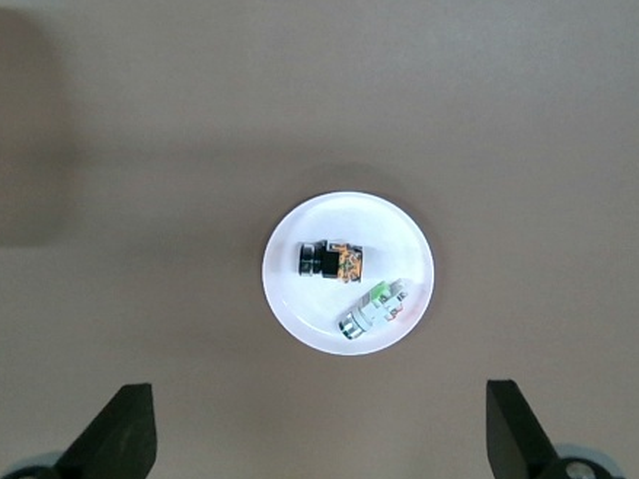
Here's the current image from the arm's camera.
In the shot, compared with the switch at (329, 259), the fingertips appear lower.
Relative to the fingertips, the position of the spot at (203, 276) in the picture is higher.
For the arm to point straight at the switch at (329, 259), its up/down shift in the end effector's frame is 6.7 cm down.
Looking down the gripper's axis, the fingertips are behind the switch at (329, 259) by 42.8 cm.
